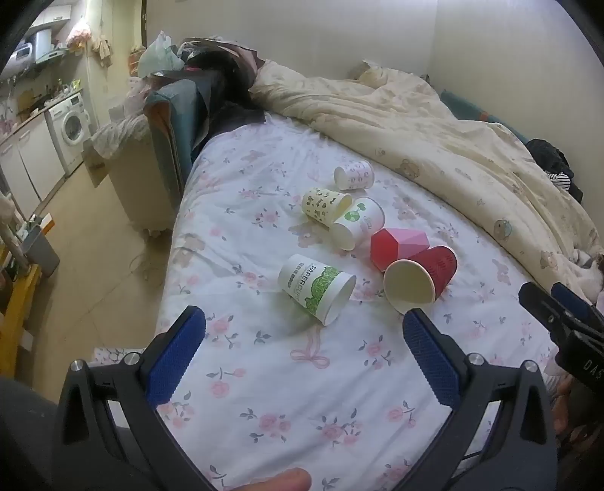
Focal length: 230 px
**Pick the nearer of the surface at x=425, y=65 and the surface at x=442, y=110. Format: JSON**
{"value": "surface at x=442, y=110"}

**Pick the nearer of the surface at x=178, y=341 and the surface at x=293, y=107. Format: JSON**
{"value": "surface at x=178, y=341"}

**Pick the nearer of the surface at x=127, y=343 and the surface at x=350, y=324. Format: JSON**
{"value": "surface at x=350, y=324"}

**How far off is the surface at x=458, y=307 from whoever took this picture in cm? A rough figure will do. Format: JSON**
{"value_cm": 32}

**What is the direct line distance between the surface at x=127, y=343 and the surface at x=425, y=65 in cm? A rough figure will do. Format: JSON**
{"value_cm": 245}

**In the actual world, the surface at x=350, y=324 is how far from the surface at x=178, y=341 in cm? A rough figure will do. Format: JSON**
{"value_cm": 25}

